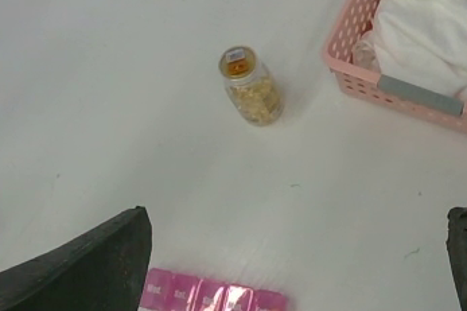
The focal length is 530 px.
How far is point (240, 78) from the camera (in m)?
0.496
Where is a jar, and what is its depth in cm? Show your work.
Location: (248, 82)
Edge pixels: (228, 96), (271, 75)
Size in pixels = √((271 − 228)² + (96 − 75)²) = 48 px
Real size ≈ 4.7 cm
Depth = focal length × real size ÷ size in pixels = 530 × 4.7 ÷ 48 = 51.9 cm
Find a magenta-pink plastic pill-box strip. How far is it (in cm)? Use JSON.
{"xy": [237, 306], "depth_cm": 48.9}
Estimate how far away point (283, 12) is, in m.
0.628
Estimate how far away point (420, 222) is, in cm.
50.8
